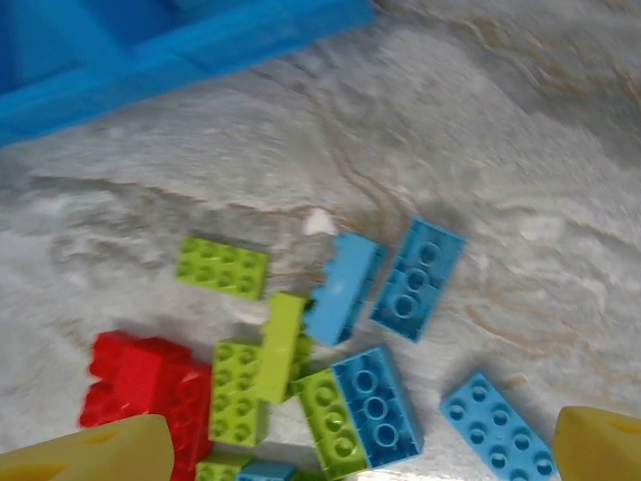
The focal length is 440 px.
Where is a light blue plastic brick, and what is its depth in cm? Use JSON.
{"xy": [485, 420], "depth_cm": 23.3}
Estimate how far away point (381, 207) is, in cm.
27.0
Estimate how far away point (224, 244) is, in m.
0.30
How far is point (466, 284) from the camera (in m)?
0.26
